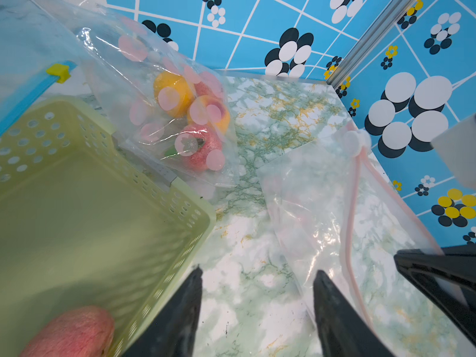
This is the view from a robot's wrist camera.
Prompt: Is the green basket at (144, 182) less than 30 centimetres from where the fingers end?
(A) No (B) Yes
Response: (B) Yes

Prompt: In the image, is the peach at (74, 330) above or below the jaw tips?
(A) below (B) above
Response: (A) below

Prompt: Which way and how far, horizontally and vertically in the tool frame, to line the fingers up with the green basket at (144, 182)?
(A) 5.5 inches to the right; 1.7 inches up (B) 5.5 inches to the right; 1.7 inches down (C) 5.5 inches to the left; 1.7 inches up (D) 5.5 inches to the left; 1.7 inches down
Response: (D) 5.5 inches to the left; 1.7 inches down

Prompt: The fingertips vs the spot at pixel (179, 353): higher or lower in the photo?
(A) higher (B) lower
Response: (A) higher

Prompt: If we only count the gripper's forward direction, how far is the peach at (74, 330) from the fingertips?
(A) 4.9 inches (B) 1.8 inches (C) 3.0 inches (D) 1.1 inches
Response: (D) 1.1 inches

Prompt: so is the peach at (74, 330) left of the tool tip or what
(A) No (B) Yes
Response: (B) Yes

